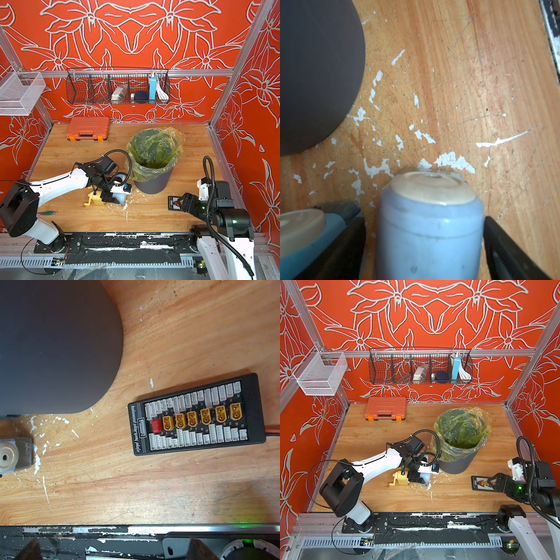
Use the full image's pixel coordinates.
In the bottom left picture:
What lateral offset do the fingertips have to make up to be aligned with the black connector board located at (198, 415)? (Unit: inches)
3.7 in right.
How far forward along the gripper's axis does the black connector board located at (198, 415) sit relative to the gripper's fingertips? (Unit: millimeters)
About 146 mm.
